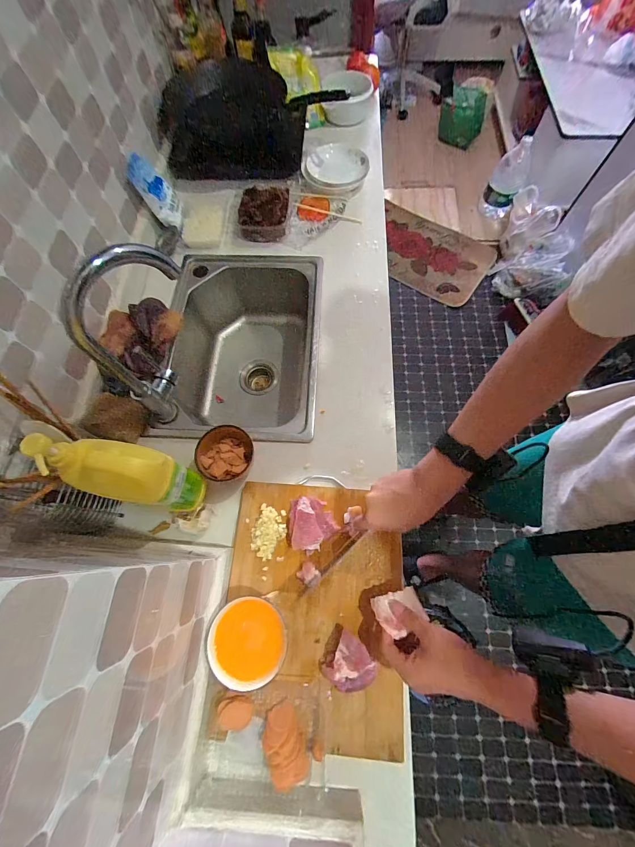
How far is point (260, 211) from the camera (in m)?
0.80
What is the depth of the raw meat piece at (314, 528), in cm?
54.5
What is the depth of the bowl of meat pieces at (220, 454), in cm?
59.6
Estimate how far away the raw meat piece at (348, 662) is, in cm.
46.7
